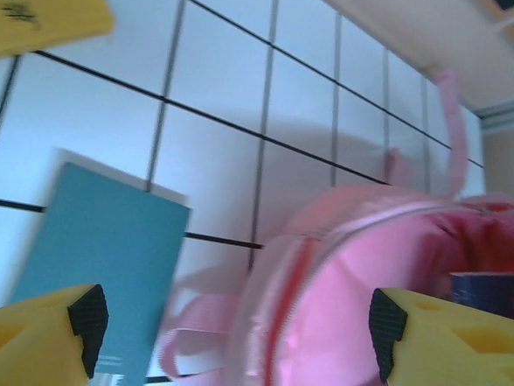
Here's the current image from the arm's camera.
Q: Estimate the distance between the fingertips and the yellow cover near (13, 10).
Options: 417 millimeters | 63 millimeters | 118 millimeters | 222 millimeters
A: 222 millimeters
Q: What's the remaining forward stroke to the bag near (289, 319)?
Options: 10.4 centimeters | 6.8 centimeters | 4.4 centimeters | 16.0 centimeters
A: 6.8 centimeters
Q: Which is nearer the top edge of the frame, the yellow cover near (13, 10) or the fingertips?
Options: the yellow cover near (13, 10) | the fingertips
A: the yellow cover near (13, 10)
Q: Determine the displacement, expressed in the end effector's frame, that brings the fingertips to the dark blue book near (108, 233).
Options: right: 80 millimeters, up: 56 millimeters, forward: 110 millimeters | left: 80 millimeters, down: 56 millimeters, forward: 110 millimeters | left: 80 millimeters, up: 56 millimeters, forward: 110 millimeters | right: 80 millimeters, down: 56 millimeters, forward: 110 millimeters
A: left: 80 millimeters, down: 56 millimeters, forward: 110 millimeters
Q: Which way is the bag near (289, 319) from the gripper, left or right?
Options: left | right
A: right
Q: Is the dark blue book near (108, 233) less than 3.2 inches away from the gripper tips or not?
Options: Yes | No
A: No
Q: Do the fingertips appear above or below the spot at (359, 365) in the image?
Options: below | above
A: above
